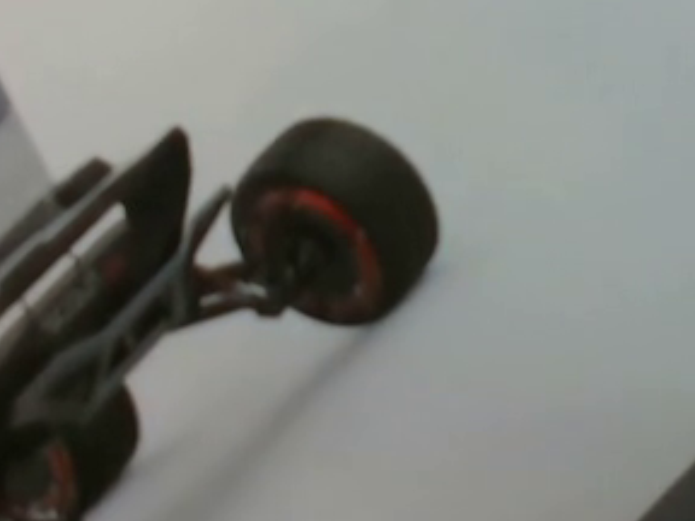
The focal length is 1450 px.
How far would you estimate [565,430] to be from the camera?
131 mm

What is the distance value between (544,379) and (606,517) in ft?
0.04

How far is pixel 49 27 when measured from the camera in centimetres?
13.9

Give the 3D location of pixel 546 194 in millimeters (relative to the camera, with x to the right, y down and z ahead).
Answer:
(19, -6, 136)

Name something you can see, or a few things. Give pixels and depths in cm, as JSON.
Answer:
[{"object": "page", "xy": [623, 174], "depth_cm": 13.6}]

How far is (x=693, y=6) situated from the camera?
139 mm

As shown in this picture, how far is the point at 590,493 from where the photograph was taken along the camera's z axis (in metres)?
0.13

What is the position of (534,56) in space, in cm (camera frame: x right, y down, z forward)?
(1.8, -2.0, 13.9)

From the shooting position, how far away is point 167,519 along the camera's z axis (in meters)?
0.13

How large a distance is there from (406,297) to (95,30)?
39 millimetres

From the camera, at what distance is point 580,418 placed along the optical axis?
131 mm

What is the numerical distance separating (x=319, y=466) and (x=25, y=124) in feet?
0.14

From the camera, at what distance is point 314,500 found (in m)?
0.13

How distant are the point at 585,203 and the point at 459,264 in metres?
0.01

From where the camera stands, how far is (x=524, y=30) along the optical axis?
0.14 meters
